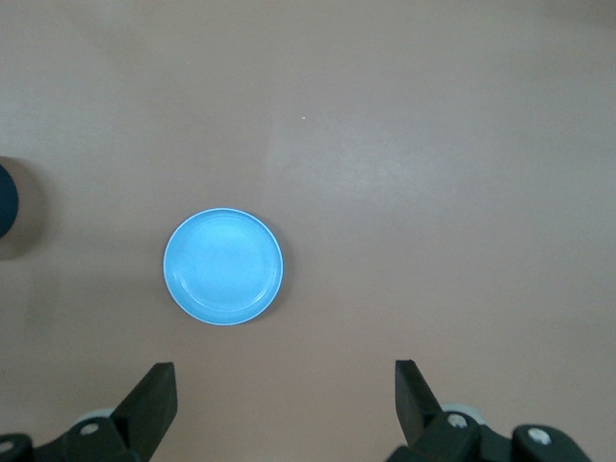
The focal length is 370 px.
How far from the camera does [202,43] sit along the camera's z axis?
607 mm

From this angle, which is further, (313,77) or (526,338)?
(526,338)

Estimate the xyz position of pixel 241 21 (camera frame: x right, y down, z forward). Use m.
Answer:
(-0.114, -0.345, 0.605)

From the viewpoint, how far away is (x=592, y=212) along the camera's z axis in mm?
652

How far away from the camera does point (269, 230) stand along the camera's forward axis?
0.622m

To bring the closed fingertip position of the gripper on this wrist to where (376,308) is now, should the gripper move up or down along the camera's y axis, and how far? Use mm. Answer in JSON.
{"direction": "down", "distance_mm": 74}

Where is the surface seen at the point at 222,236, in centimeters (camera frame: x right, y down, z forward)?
(-14.8, 0.6, 62.9)

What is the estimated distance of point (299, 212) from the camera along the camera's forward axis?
0.636 m

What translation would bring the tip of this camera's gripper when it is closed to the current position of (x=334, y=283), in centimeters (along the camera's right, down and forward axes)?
(5.3, 2.9, 48.6)

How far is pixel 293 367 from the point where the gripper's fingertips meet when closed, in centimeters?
53.0

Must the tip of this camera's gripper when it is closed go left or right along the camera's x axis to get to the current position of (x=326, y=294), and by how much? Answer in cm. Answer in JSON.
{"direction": "right", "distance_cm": 3.9}

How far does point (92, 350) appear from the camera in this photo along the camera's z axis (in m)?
0.649

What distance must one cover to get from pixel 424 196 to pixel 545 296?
0.943ft

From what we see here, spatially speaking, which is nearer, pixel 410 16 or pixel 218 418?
pixel 410 16

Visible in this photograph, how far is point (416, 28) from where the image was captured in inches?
24.19

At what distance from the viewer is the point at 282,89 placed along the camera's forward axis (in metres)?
0.618

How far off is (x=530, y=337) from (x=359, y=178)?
1.396 ft

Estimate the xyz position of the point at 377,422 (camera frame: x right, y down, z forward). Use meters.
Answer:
(0.123, 0.346, 0.676)

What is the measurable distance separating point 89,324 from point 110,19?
513 mm

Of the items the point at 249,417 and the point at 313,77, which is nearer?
the point at 313,77

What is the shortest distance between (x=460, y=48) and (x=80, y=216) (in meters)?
0.701

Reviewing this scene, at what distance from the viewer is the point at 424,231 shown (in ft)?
2.122

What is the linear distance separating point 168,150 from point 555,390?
0.814m

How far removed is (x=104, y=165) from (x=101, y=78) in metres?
0.141

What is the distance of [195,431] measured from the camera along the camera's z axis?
2.189 ft
